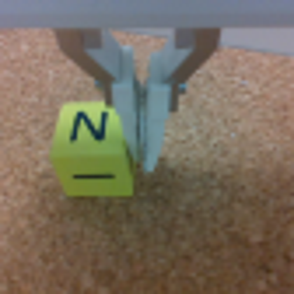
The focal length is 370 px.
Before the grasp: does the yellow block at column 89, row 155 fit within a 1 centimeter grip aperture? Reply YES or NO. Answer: NO
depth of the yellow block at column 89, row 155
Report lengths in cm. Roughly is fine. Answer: 15
